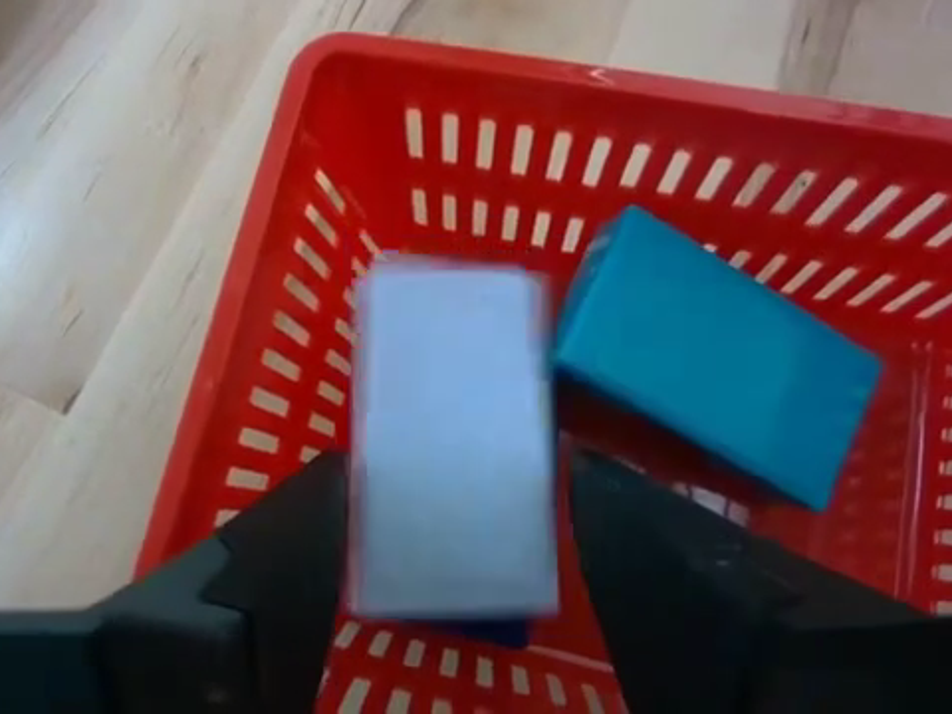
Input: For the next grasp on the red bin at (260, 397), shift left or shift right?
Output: left
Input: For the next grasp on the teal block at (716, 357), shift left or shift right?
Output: right
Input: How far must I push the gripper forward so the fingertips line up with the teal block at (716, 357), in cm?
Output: 1.6 centimetres
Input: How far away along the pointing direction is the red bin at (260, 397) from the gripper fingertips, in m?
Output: 0.006 metres
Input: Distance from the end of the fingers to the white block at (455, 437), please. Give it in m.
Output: 0.011 metres
